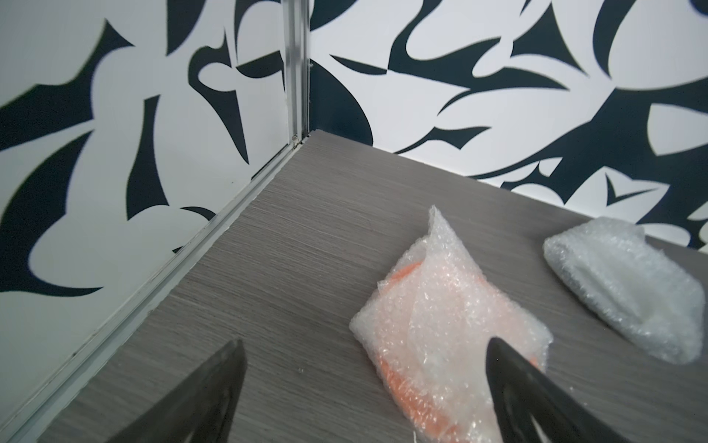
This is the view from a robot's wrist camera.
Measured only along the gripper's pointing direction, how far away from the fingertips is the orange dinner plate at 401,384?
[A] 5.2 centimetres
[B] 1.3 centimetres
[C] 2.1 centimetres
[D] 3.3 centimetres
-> [A]
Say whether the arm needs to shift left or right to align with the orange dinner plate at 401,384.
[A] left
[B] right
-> [B]
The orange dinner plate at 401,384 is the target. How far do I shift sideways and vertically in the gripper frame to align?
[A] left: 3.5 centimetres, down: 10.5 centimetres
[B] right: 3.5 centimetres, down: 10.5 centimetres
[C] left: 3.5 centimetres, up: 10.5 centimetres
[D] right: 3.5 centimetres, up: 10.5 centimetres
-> [B]
